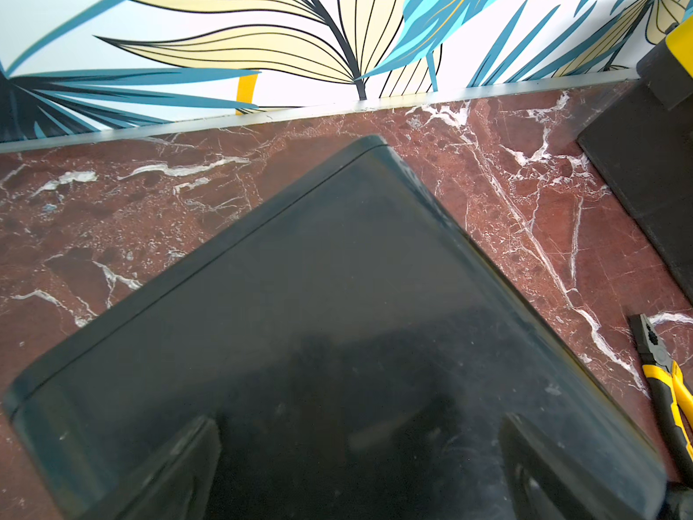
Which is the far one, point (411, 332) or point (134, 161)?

point (134, 161)

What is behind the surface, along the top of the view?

A white panel with a pattern of blue and cream leaves stands behind the surface.

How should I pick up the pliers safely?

Hold them by the handles and keep your fingers clear of the jaws.

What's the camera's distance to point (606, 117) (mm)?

359 mm

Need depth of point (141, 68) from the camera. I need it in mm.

300 mm

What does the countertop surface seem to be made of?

It looks like reddish-brown marble with white veins, or something made to imitate it.

